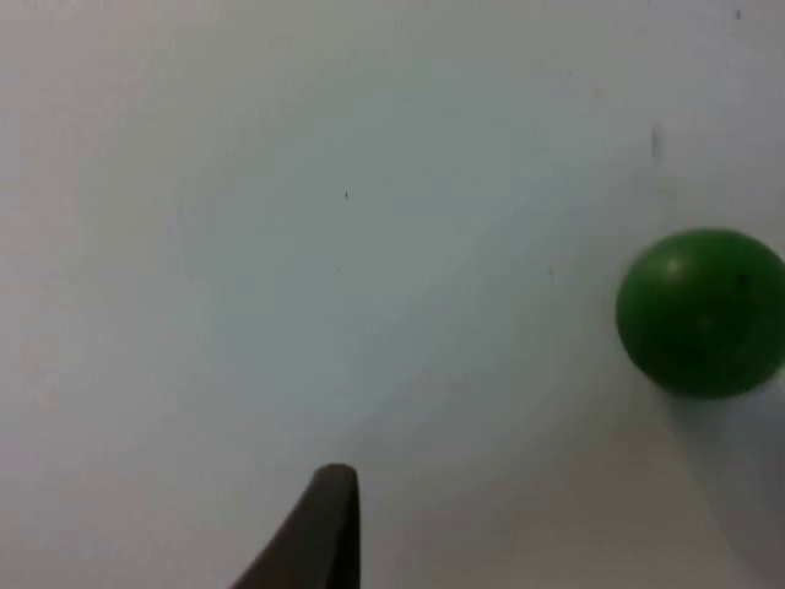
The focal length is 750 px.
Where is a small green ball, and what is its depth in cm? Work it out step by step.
Position in the image: (703, 312)
Endpoints: (700, 228), (700, 398)
Size in the image = 398 - 228 = 170 px
Real size: about 4.1 cm
Depth = focal length * real size / size in the image = 750 * 4.1 / 170 = 18.1 cm
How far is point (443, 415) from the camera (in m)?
0.204
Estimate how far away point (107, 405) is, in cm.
20.6
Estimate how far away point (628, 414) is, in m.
0.204
